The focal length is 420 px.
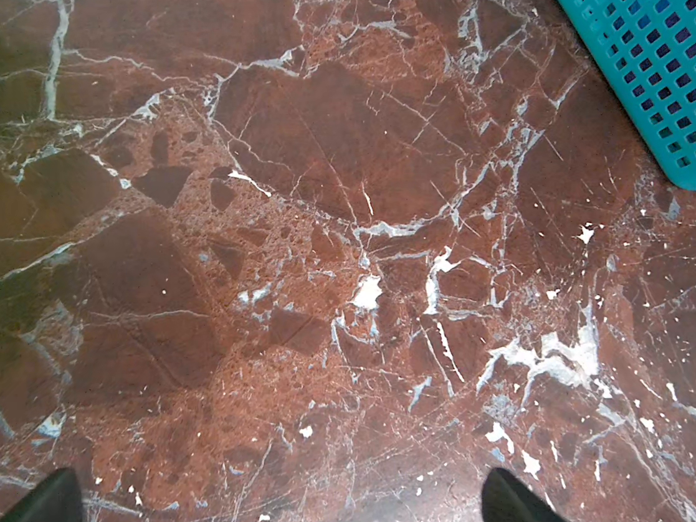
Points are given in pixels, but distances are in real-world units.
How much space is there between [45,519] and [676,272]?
0.369 meters

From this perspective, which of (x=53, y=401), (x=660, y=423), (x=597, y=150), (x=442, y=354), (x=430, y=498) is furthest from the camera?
(x=597, y=150)

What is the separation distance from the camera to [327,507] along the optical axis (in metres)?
0.213

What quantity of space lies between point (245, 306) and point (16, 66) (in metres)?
0.186

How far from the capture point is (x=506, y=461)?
24.9 cm

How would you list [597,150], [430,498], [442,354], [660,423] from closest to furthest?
[430,498]
[442,354]
[660,423]
[597,150]

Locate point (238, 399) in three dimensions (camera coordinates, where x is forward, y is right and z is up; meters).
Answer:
(0.211, -0.057, -0.067)

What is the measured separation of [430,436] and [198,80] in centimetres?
23.5

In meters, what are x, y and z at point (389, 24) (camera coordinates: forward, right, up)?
(0.300, 0.027, 0.155)

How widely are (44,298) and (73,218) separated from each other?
41mm

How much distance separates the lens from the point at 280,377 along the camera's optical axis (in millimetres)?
220

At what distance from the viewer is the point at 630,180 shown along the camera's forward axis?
32.8 centimetres

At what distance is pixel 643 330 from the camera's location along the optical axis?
0.980 ft

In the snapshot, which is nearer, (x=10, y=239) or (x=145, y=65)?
(x=10, y=239)

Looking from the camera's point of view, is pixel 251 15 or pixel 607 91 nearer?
pixel 251 15

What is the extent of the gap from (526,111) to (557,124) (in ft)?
0.078

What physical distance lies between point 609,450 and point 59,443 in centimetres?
29.8

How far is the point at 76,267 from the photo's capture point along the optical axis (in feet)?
0.656

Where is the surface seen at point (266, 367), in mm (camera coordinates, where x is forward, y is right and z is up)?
(219, -44, -53)

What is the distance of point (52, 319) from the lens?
0.191 m

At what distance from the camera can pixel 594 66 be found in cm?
34.6

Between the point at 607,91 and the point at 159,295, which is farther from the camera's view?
the point at 607,91

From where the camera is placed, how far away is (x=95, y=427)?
18.7cm
